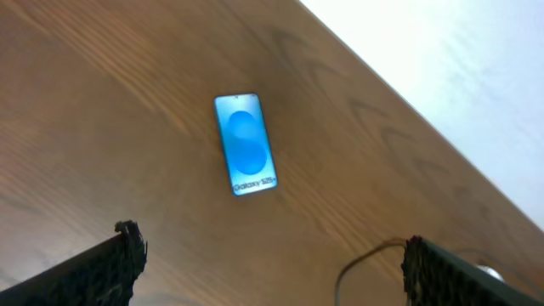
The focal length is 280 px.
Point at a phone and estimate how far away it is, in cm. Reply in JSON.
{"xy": [239, 111], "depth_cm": 43.9}
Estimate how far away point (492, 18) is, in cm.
39.7
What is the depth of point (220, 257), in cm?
39.7
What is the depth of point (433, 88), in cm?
54.2
